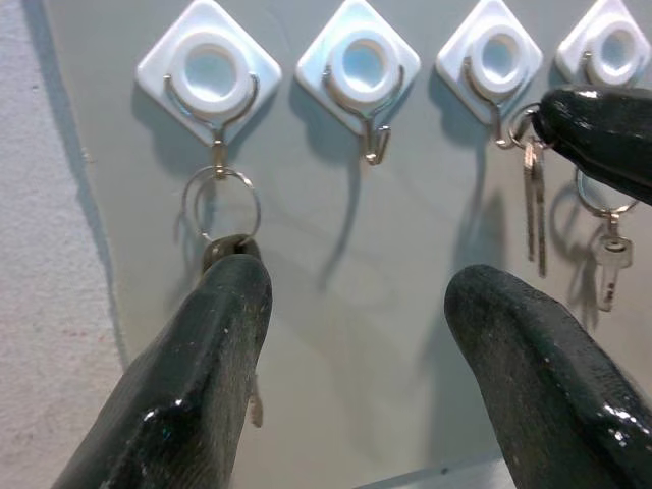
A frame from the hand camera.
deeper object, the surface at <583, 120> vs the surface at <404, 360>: the surface at <404, 360>
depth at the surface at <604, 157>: 0.147m
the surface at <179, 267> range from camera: 0.170m
